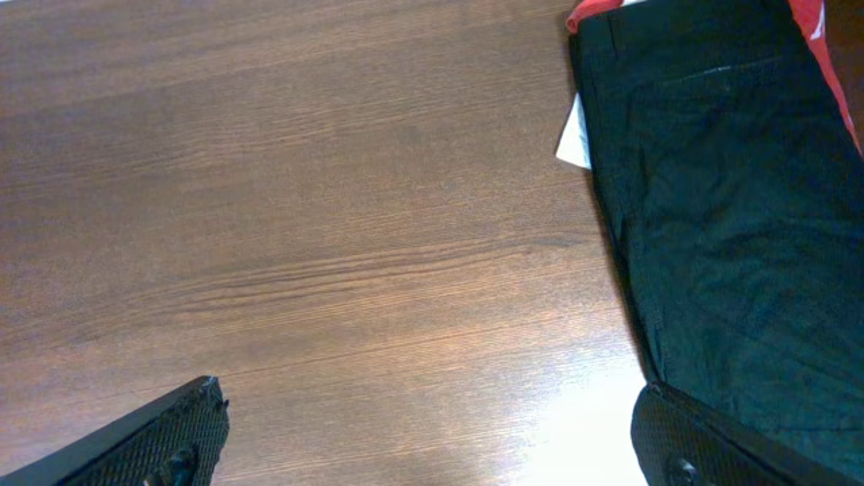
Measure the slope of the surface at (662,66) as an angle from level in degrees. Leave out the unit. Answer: 5
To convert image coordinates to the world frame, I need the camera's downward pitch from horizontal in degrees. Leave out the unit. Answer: 81
